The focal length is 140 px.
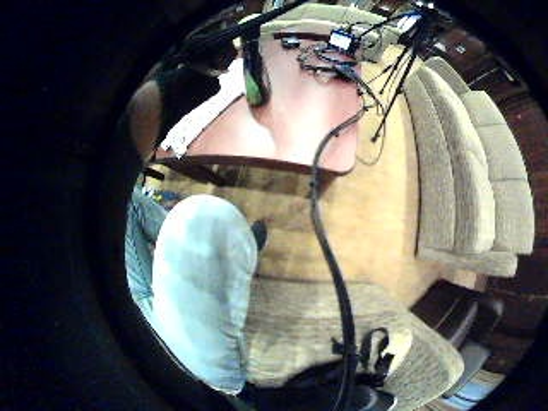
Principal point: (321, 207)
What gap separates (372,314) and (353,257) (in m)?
0.363

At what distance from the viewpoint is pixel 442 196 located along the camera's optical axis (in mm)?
619

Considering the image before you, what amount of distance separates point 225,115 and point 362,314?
2.464 ft

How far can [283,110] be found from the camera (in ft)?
0.894

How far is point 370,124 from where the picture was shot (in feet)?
2.822

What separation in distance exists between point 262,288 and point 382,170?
937 millimetres

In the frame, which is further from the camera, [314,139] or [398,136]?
[398,136]

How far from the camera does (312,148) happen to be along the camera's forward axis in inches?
10.84

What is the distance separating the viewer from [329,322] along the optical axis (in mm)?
350

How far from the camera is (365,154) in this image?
0.808 m

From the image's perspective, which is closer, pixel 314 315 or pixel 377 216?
pixel 314 315

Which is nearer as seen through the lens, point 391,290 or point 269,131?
point 269,131

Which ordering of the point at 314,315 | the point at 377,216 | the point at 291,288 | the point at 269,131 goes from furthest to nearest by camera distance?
the point at 377,216 > the point at 291,288 > the point at 314,315 > the point at 269,131

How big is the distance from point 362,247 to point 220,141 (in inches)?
30.78

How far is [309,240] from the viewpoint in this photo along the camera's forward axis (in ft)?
2.318

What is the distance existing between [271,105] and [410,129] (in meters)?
1.191

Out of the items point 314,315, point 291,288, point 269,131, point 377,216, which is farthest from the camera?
point 377,216

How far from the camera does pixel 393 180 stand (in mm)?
828

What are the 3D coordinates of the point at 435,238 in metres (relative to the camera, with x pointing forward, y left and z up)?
(0.631, -0.675, -0.187)

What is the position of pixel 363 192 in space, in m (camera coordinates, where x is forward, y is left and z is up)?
(0.790, -0.246, 0.085)

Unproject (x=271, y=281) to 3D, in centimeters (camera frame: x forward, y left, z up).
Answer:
(60.2, 24.7, -36.8)

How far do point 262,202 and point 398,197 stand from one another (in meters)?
0.814

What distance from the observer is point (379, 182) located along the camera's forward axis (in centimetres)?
81.2
